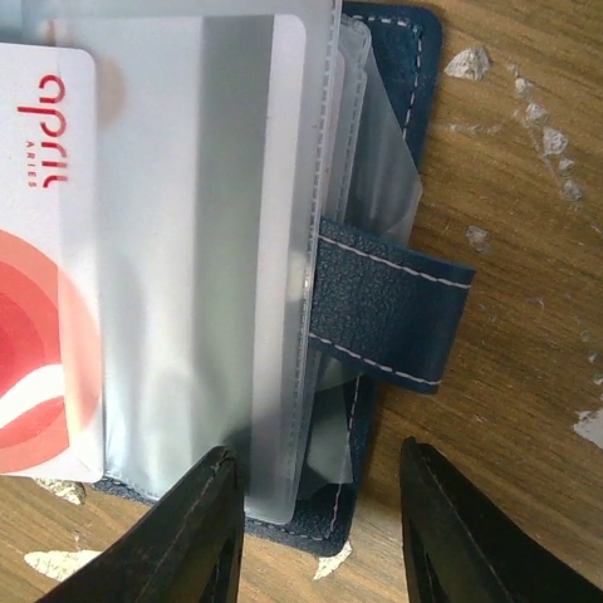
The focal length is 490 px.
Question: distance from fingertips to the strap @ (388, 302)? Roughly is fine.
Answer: 0.04 metres.

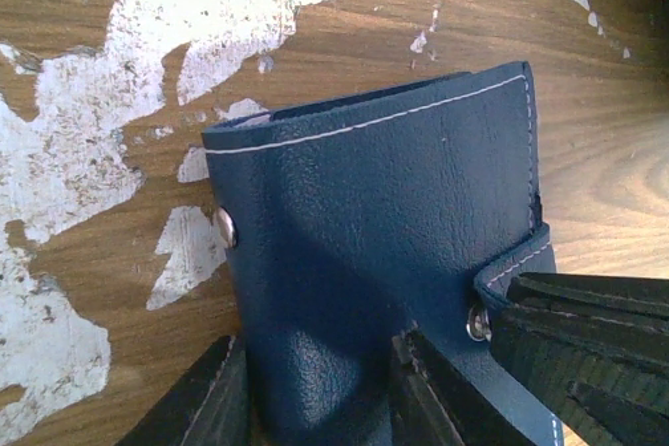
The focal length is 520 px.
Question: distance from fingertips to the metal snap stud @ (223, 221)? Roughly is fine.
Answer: 0.04 metres.

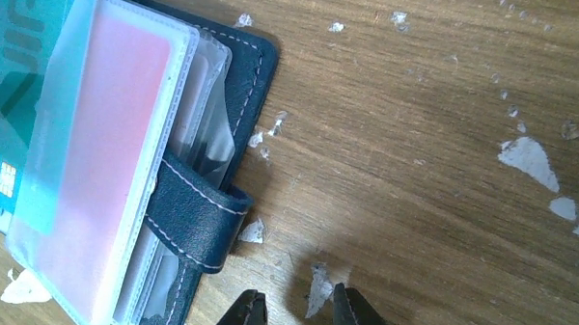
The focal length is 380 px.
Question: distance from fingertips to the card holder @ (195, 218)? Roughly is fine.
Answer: 0.04 metres.

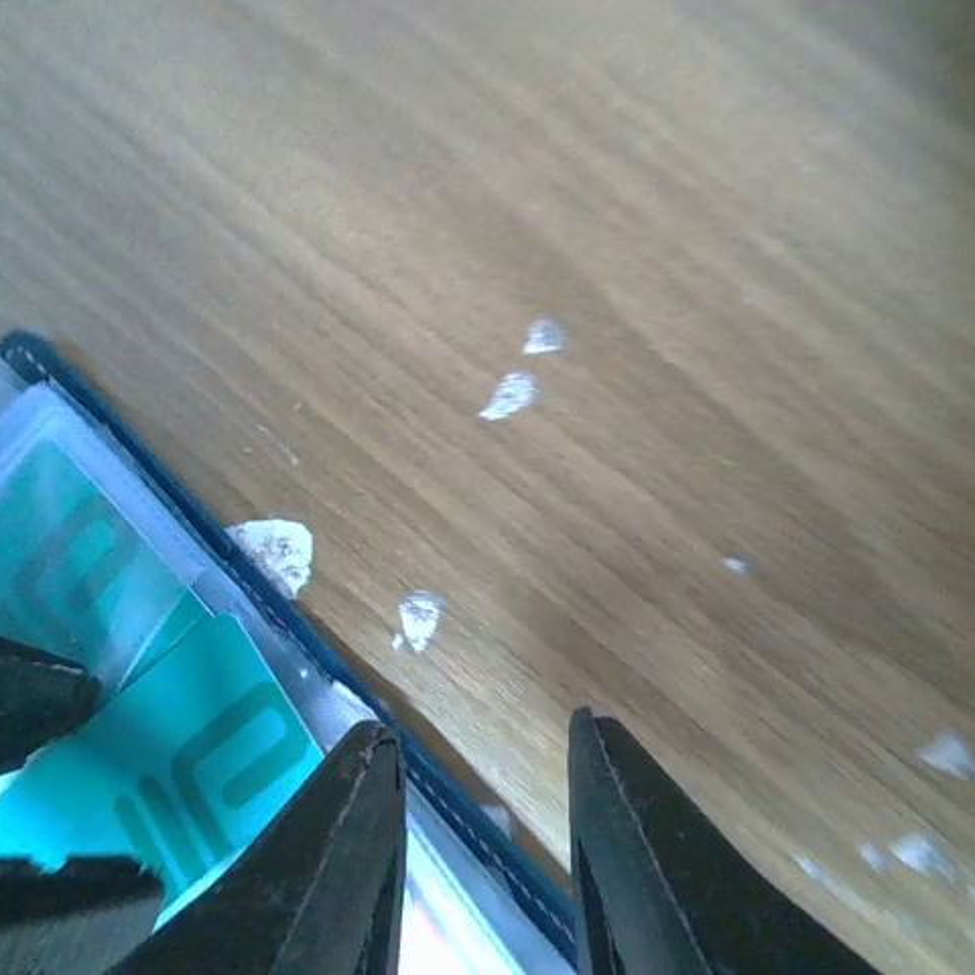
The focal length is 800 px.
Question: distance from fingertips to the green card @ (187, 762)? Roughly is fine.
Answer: 0.06 metres.

